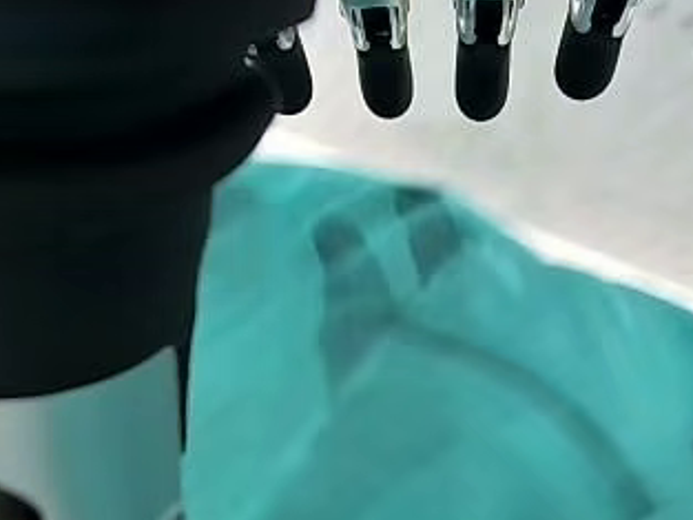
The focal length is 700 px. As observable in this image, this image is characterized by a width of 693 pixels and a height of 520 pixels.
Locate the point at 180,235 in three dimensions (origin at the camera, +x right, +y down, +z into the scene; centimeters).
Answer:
(-1.6, -0.2, 6.9)

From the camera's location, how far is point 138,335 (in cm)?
7.5

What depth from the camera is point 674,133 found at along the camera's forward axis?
26.7 cm

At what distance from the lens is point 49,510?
0.082 m

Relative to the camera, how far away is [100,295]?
65mm

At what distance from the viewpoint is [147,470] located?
0.086 metres

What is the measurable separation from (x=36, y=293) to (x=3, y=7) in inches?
0.92

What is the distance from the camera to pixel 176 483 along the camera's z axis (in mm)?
94

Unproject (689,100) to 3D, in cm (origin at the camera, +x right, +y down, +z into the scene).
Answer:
(13.2, -6.2, 25.8)

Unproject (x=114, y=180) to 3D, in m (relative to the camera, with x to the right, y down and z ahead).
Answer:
(-0.018, -0.006, 0.058)

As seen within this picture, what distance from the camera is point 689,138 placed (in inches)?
10.45

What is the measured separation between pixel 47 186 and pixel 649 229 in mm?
284

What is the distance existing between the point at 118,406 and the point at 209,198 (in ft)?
0.084

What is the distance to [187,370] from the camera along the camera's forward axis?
8.7cm

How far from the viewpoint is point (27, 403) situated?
2.91 inches
